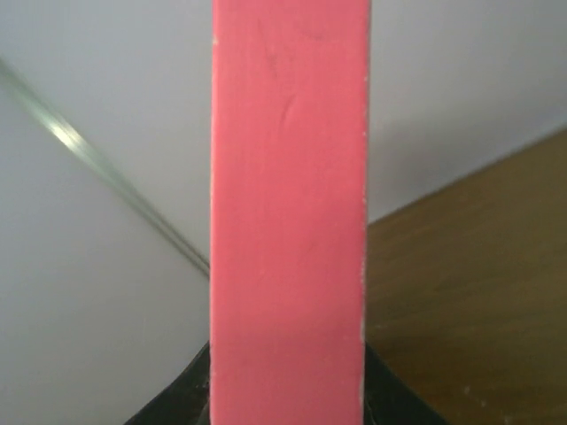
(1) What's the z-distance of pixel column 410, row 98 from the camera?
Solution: 20.8 in
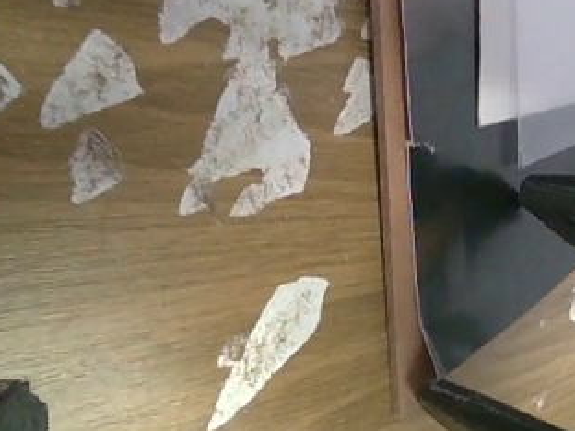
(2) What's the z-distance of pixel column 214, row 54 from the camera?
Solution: 5.0 in
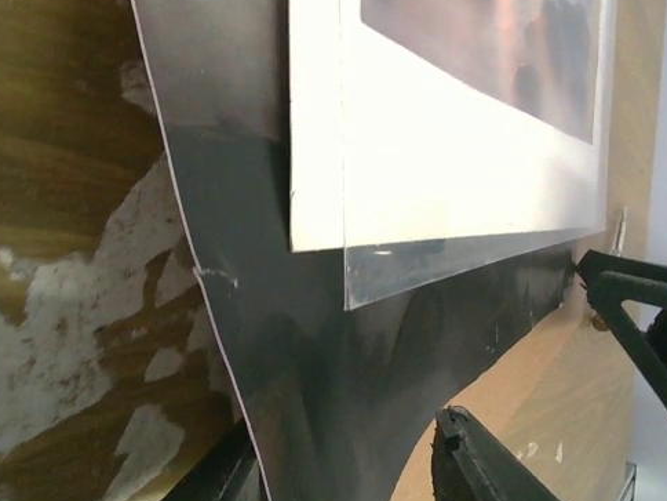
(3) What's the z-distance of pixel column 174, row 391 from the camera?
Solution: 3.9 in
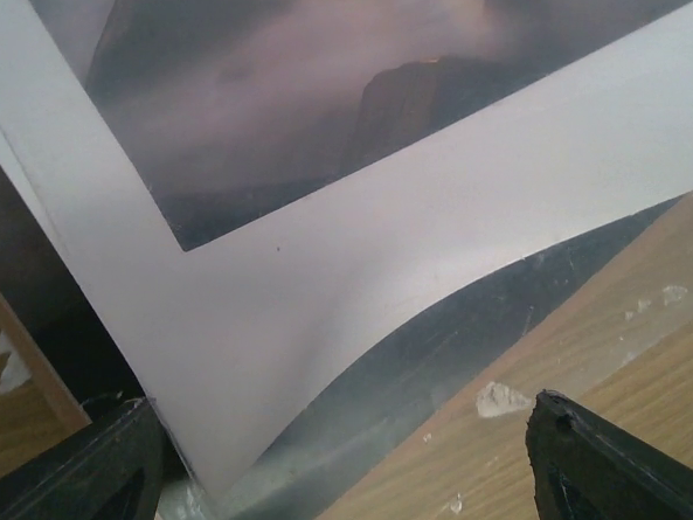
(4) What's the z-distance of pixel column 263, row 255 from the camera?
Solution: 5.1 in
